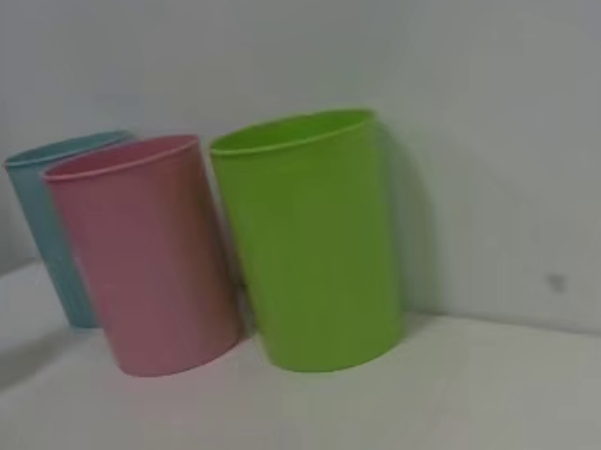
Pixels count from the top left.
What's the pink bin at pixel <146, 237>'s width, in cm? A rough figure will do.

Roughly 14 cm

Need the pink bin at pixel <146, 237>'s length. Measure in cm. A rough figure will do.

Roughly 25 cm

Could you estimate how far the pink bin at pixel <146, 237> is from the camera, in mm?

Roughly 627 mm

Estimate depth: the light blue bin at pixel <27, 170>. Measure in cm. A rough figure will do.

Roughly 80 cm

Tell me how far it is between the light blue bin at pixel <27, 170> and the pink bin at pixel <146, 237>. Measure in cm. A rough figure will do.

Roughly 28 cm

